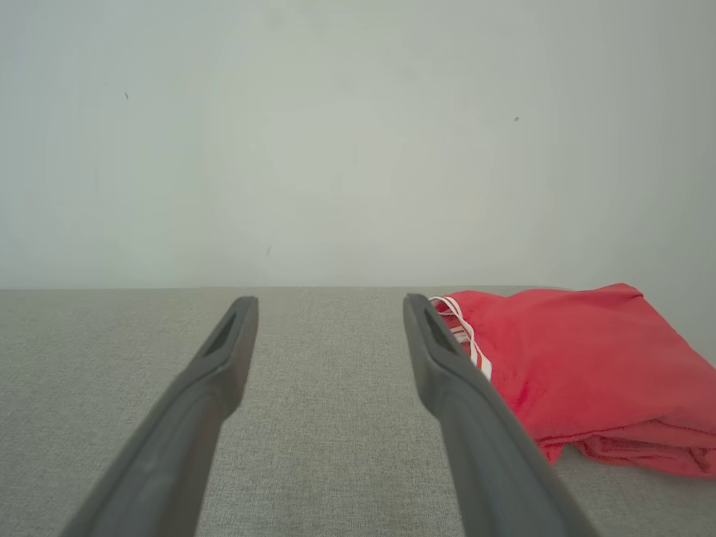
**What is the direct line distance between pixel 242,53 and the garment at 597,373? Answer in a sentence.**
My estimate is 0.541 meters.

**In this picture, how far from the camera is the garment at 597,373? Tell me briefly.**
About 0.229 meters.

**Depth reading at pixel 215,66? Tell me briefly.**
0.507 meters from the camera.

**How far away does pixel 242,53 sit from the point where this was shot? Tell me briefly.**
Around 0.502 meters.

**How much farther off is pixel 452,193 than pixel 421,325? Tell me briefly.**
Just about 0.478 meters.

**For this image, determine the depth of pixel 347,66. Tell me briefly.**
Around 0.511 meters.

**Estimate the distance from the camera to pixel 110,167. Tell me briefly.**
Approximately 0.553 meters.

**I want to know how far pixel 704,76 is from the camera. Answer in a sentence.**
I'd say 0.520 meters.

